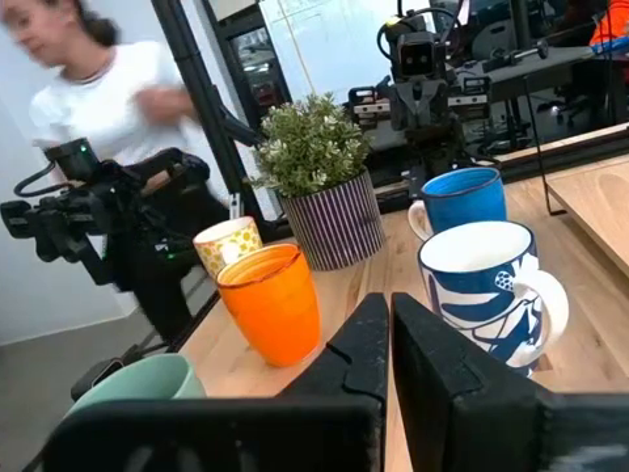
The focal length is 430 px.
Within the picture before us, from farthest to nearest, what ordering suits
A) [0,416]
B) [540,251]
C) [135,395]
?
1. [0,416]
2. [540,251]
3. [135,395]

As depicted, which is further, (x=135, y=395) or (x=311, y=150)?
(x=311, y=150)

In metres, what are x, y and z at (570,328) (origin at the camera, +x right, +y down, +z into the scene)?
(0.214, 0.077, 0.335)

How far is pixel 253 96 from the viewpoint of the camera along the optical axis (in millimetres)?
3180

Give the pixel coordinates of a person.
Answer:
[96,106]

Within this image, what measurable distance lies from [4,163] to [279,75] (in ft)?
5.675

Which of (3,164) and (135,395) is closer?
(135,395)

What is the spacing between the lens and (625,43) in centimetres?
214.3

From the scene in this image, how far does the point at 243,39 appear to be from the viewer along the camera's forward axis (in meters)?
3.037

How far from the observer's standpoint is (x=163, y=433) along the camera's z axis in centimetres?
3.6

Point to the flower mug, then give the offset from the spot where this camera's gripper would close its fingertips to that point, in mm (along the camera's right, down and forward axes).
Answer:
(488, 295), offset (94, 20, 163)

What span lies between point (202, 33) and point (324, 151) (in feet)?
9.279

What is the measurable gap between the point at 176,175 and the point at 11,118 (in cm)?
195.2

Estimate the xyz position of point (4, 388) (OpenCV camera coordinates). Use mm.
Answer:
(-1679, 832, 2448)

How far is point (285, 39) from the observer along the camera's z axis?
113.68 inches

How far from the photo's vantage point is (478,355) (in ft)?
0.224

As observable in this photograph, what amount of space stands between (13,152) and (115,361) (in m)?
2.442

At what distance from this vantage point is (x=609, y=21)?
2.238 meters

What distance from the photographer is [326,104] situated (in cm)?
57.3
